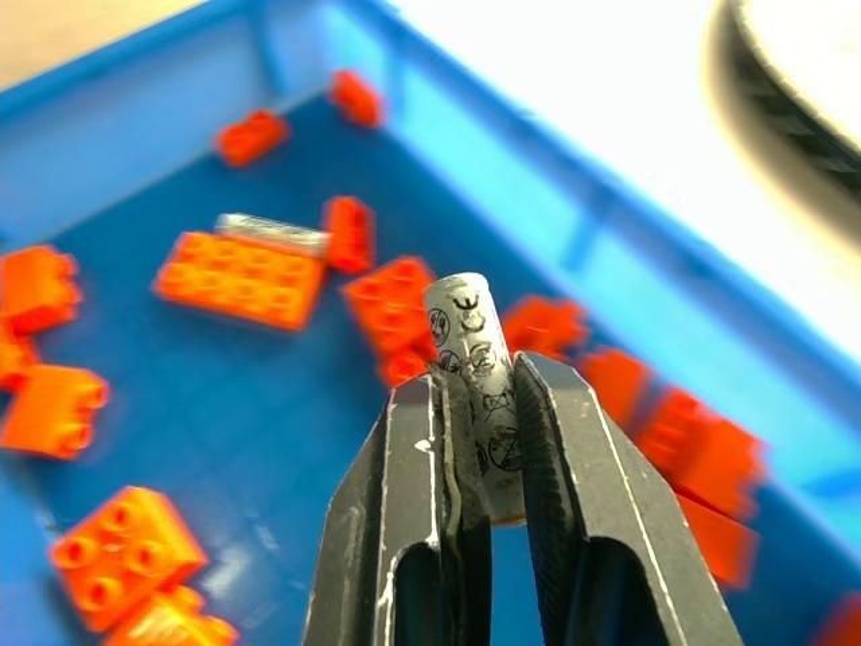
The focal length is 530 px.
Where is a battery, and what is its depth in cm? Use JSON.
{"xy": [459, 302], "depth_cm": 10.5}
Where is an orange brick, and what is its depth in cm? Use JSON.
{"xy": [132, 548], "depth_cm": 16.4}
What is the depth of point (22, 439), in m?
0.183
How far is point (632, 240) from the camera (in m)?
0.181
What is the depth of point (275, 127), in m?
0.258
